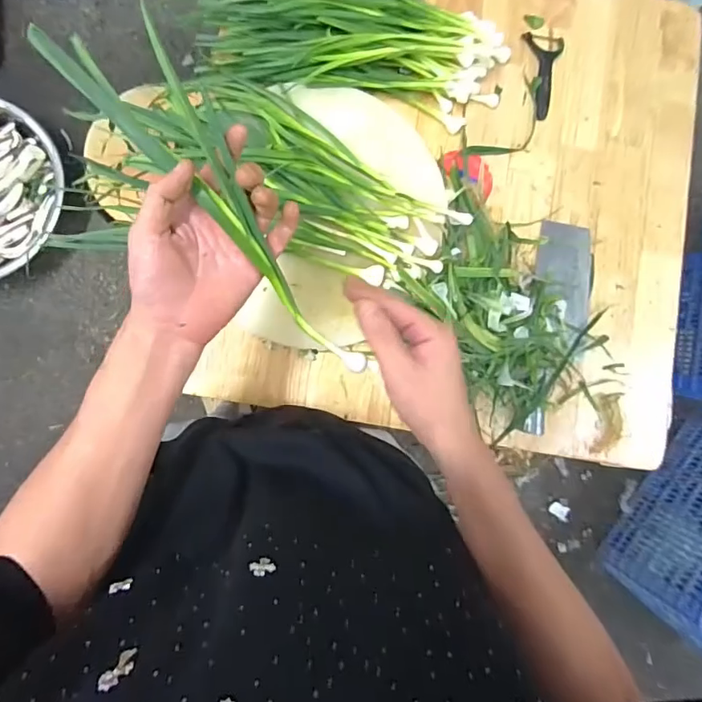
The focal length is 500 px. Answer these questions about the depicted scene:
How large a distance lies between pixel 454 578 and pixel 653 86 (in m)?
0.83

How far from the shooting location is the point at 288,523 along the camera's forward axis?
393 mm

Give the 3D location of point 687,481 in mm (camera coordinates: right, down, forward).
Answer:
(944, 342, 1544)

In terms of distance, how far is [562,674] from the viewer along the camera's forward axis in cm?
38.7

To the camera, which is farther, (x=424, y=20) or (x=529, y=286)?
(x=529, y=286)

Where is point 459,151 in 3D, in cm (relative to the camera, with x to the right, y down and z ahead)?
(16.6, -31.0, 72.5)

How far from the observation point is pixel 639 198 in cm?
78.9

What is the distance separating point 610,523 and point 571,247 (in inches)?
46.48

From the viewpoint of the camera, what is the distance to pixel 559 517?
5.314 feet

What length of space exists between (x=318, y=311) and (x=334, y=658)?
0.43m

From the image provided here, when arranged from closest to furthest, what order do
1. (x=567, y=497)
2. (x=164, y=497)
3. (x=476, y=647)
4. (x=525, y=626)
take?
(x=476, y=647)
(x=525, y=626)
(x=164, y=497)
(x=567, y=497)

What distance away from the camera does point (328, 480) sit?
0.47 m

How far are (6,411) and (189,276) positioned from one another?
1.30m

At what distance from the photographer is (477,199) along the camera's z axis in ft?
2.34

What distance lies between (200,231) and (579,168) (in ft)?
2.17

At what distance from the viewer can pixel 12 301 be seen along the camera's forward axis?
1.30 m

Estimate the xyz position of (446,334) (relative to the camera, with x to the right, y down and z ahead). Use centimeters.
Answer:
(7.3, -1.7, 39.0)

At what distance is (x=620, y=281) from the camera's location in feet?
2.59

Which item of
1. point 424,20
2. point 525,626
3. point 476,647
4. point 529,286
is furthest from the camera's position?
point 529,286

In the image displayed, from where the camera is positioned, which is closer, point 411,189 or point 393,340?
point 393,340

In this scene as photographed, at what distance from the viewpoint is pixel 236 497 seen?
42.7 centimetres

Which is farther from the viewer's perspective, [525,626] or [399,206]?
[399,206]

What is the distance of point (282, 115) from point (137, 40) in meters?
1.03
